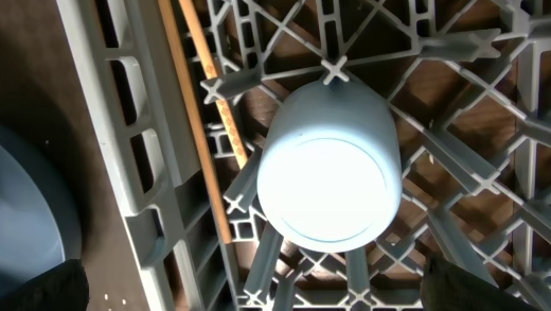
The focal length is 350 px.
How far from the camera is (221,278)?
0.863 feet

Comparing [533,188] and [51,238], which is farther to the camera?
[51,238]

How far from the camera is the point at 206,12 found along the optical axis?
0.219 m

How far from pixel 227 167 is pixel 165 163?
0.203ft

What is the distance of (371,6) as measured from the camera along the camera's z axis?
19.8cm

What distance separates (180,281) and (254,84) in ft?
0.465

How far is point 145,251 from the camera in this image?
0.586 feet

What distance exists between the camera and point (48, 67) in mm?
256

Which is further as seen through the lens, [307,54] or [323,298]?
[323,298]

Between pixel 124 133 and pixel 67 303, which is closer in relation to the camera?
pixel 67 303

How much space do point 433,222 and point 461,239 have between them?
24 millimetres

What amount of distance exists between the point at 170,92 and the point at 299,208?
4.47 inches

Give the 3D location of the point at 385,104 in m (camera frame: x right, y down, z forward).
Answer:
(0.061, -0.029, 0.200)

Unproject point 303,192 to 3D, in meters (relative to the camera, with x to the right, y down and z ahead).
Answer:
(0.011, 0.015, 0.138)

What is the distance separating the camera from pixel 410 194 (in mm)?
231

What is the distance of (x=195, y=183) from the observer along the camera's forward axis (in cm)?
23.9

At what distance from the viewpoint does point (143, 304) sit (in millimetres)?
311
